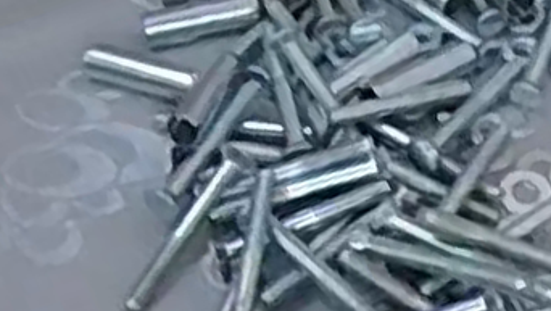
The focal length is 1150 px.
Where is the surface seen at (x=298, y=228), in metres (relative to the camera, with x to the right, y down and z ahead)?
(0.007, 0.021, 0.339)

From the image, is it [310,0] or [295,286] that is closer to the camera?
[295,286]

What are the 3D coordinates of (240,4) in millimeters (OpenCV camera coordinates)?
(-12, -52, 394)

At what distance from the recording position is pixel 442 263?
0.322m

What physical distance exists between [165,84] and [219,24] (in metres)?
0.031

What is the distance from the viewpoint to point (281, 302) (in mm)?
330

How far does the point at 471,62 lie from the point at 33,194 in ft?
0.483

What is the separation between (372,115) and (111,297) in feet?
0.314

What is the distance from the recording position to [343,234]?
335 mm

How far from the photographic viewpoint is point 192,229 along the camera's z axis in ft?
1.116

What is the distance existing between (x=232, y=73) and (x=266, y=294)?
0.085 meters

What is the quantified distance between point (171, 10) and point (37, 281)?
0.106 meters

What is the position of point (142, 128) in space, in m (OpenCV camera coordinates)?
(-0.042, -0.009, 0.371)

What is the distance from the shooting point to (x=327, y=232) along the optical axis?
1.103ft

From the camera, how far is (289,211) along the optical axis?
0.340 metres

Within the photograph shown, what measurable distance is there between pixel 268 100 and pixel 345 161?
44 millimetres

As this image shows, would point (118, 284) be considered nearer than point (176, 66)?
Yes

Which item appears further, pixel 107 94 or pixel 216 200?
pixel 107 94

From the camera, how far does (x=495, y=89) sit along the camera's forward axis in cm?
37.1

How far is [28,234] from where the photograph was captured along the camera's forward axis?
0.348 meters

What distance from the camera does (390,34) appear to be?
0.389m
